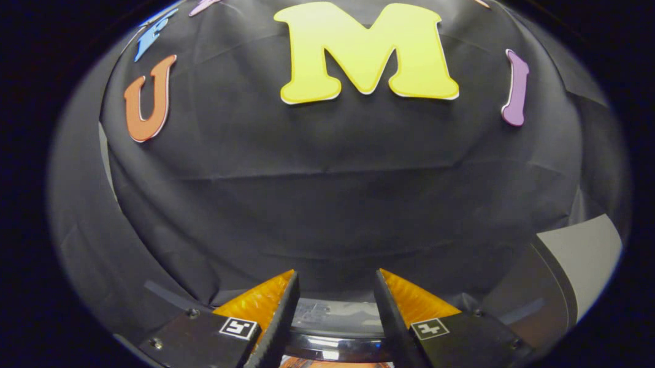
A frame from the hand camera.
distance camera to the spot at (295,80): 33.7 cm.
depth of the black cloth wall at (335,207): 49.8 cm.
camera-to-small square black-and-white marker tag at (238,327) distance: 5.7 cm.
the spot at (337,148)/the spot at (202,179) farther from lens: The spot at (202,179).
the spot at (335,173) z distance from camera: 44.8 cm.
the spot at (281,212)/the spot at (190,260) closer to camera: The spot at (281,212).
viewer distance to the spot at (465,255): 57.8 cm.
